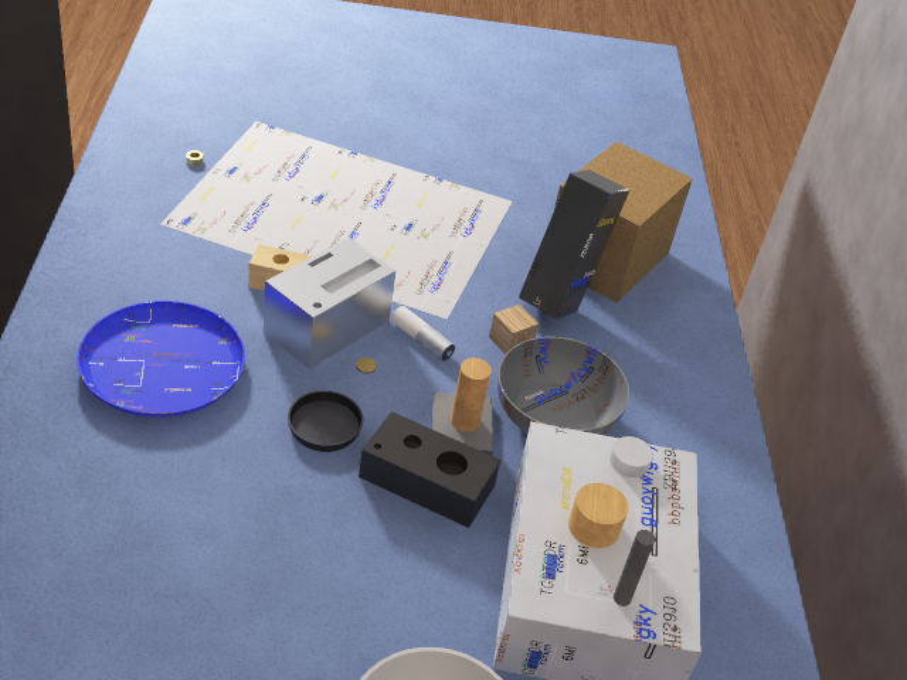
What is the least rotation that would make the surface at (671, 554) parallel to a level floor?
Approx. 0 degrees.

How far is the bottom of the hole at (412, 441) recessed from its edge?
Approx. 0.7 cm.

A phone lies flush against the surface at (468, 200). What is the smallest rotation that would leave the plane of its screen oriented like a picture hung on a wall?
Approx. 90 degrees.

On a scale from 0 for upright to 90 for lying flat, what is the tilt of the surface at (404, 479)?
Approx. 0 degrees.

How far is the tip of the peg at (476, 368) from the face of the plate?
Approx. 6.1 cm.

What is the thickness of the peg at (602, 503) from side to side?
Approx. 3.8 cm.

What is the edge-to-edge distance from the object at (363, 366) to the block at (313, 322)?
Approx. 2.0 cm.

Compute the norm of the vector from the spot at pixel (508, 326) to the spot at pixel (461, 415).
Approx. 12.1 cm.

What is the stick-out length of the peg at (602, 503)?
Approx. 2.7 cm.

